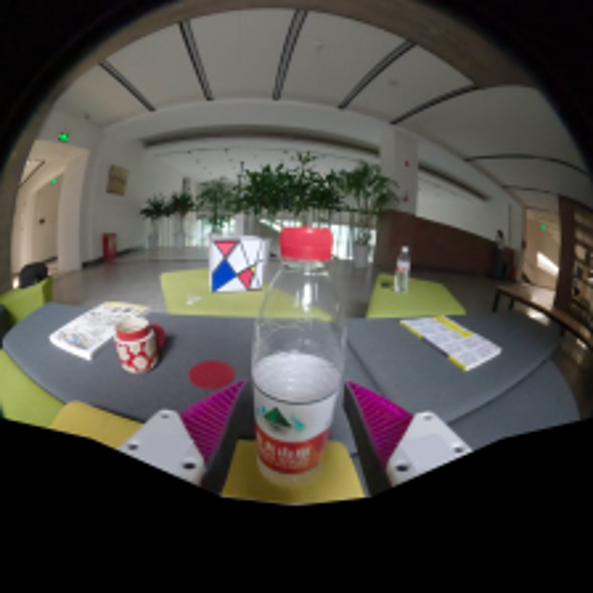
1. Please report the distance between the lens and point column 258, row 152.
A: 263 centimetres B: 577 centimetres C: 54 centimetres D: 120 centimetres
B
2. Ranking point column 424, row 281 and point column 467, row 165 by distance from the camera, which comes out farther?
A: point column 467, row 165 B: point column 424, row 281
A
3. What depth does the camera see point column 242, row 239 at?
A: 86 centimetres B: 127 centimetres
A
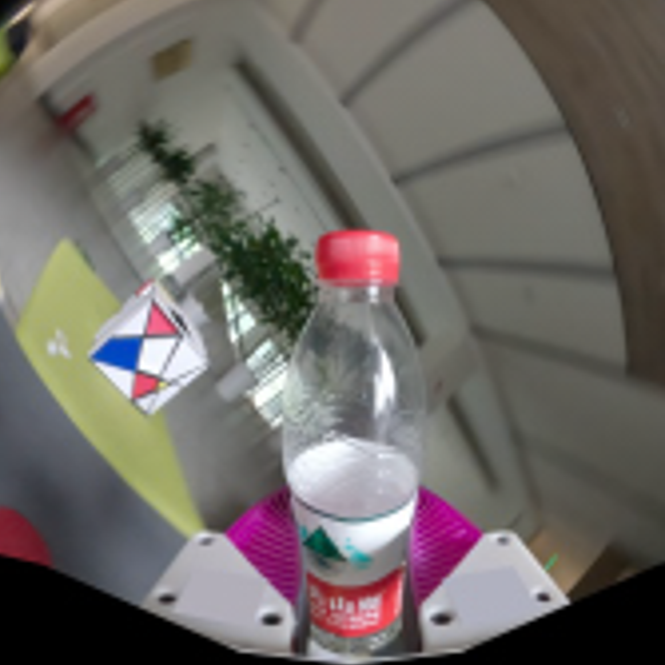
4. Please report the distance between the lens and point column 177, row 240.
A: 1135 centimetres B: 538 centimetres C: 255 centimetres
B
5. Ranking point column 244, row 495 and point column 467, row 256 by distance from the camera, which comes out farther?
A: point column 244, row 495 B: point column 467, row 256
B
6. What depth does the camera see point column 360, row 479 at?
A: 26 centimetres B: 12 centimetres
B
